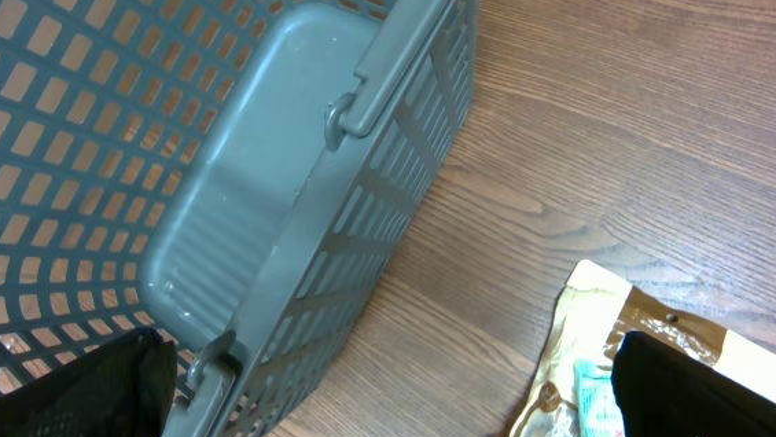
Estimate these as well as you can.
The lateral offset of the gray plastic basket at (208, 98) from the gripper fingertips is 0.17 meters left.
The axial distance from the jaws to the gray plastic basket is 0.36 meters.
